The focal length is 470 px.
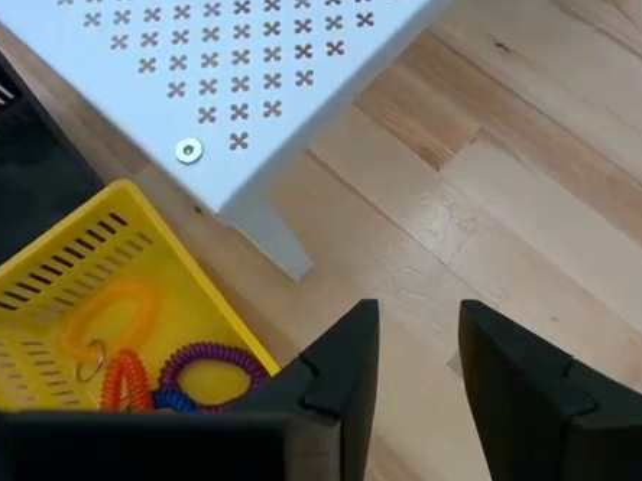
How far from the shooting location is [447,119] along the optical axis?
0.998 feet

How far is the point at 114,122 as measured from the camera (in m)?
0.173

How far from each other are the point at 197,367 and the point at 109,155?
15.6 centimetres

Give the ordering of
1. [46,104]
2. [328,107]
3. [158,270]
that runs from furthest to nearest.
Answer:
1. [46,104]
2. [158,270]
3. [328,107]

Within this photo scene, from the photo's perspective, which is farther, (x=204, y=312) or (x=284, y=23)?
(x=204, y=312)

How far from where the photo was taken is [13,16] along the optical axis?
19.2cm

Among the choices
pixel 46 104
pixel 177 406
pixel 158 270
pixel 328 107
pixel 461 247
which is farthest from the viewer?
pixel 46 104

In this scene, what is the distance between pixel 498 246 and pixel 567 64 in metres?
0.142

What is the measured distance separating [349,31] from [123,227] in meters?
0.178

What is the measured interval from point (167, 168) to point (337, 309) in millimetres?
145

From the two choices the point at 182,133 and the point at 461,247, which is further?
the point at 461,247

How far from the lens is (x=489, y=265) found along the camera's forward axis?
0.896ft

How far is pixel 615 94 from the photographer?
11.53 inches

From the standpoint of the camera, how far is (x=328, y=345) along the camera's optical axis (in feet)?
0.263

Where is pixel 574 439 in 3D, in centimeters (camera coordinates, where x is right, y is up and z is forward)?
(3.0, -2.4, 5.3)

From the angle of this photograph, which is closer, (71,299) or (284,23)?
(284,23)

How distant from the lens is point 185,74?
0.174 m

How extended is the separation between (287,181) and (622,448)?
275mm

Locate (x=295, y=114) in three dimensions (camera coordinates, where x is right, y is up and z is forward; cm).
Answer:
(-0.8, 4.3, 16.2)

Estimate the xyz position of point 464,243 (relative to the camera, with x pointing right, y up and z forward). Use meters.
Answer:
(0.088, -0.002, 0.279)

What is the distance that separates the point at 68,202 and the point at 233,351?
0.153 meters

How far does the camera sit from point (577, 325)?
256 millimetres

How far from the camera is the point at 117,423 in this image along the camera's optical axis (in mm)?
37
